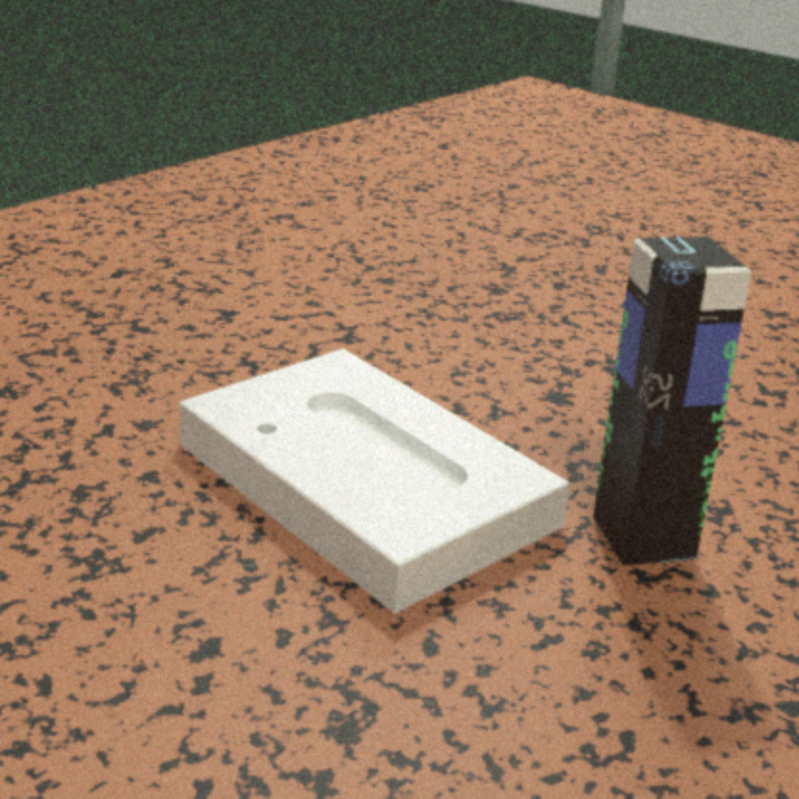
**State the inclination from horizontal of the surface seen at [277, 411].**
0°

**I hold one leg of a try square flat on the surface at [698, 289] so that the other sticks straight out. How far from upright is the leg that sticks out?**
90°

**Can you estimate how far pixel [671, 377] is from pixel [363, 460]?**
3 in

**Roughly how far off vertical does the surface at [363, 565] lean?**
0°

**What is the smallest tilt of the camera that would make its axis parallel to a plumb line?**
61°

